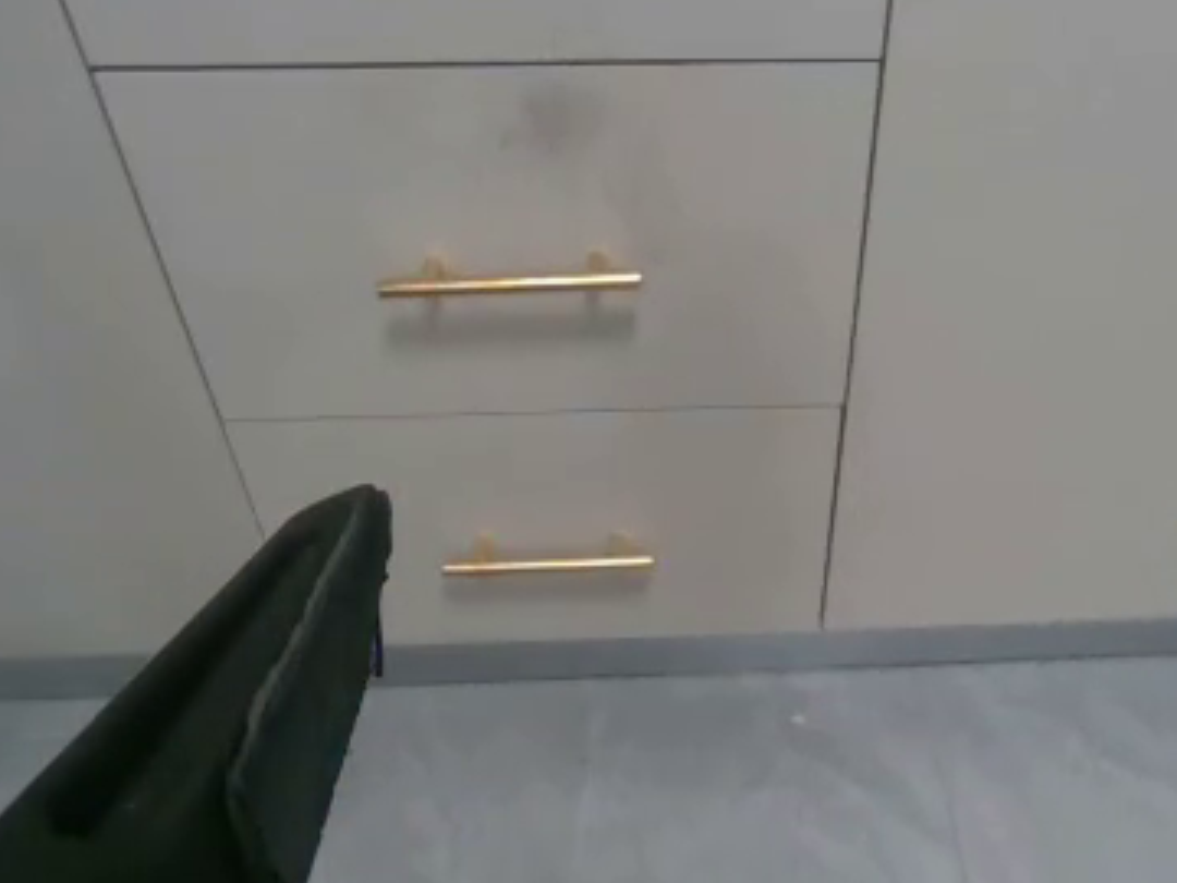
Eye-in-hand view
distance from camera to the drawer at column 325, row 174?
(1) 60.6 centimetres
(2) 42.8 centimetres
1
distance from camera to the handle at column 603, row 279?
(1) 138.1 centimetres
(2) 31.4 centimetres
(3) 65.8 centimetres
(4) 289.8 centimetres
3
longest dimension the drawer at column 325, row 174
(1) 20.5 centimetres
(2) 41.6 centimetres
2
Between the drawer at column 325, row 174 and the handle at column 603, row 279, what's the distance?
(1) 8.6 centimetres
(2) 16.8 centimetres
2
